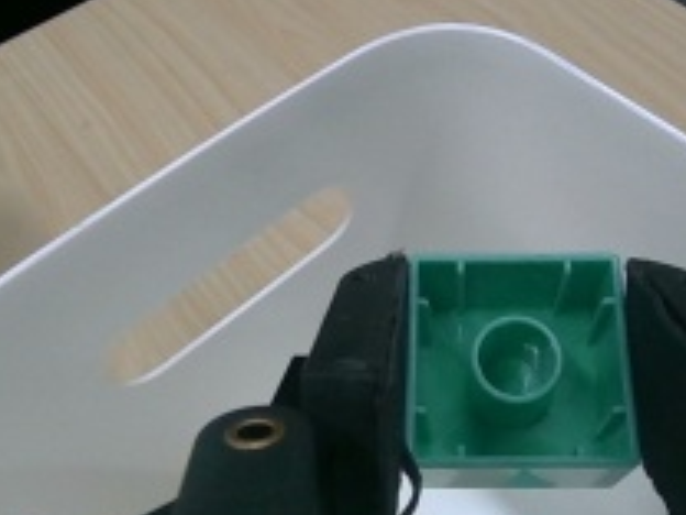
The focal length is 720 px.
> Please report the distance between the lens and the green block at <516, 371>. Reply in plain English.
Maybe 4.2 in.
> i need the depth for the point at <275, 163>
Reply in plain English.
Somewhere near 7.4 in.
> Work out how far the point at <417, 430> is from the camera's viewpoint. Reply in plain English.
Roughly 3.8 in from the viewpoint.
> The point at <628, 447> is how far from the green block at <516, 371>? Reply in plain English.
Just about 0.9 in.
> How far into the scene is the point at <371, 100>, counting from the camera? Reply in plain English.
I'd say 7.7 in.
> How far is the point at <628, 447> from me, looking through this camera? Reply in plain English.
3.4 in from the camera.
